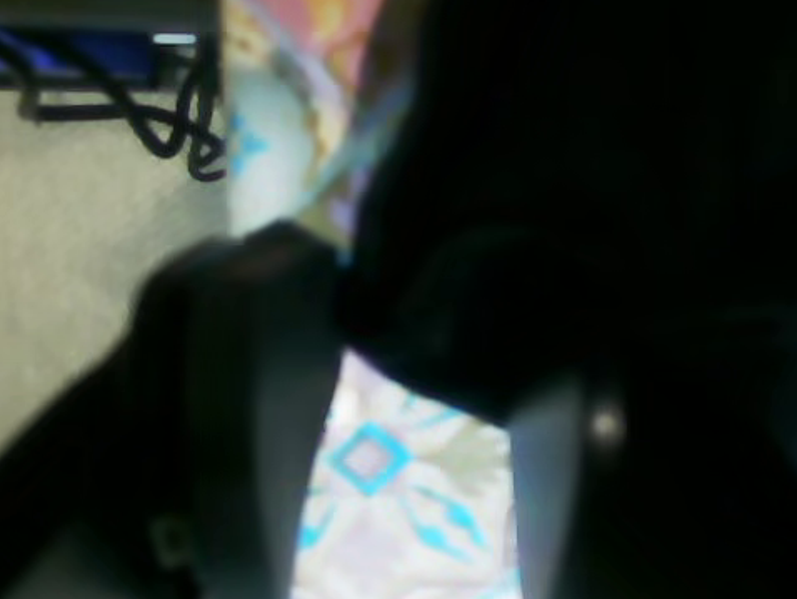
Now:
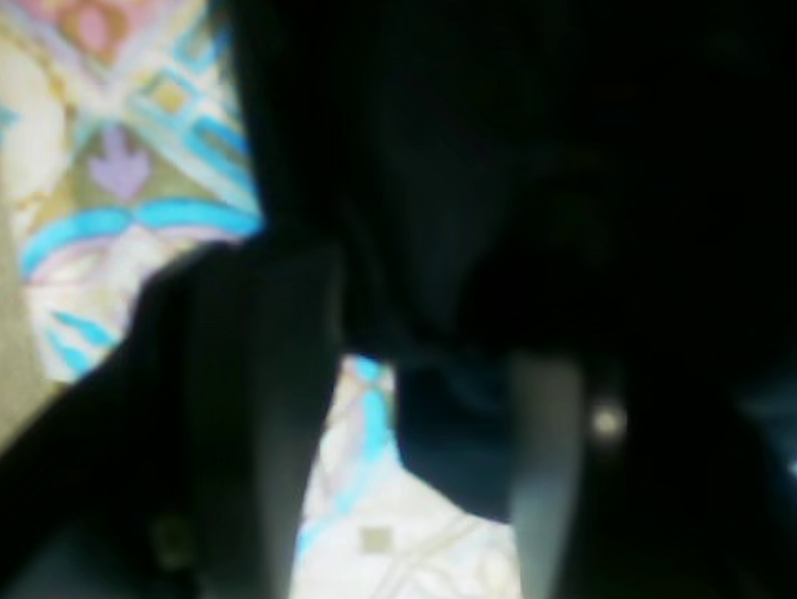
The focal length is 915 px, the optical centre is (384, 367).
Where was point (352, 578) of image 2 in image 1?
out of view
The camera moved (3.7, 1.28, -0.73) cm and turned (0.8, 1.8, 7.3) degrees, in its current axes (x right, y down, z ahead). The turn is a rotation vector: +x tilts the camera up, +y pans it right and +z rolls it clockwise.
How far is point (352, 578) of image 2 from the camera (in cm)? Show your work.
Same point in image 1: out of view, so can't triangulate
Depth by eye ≈ 20.5 cm
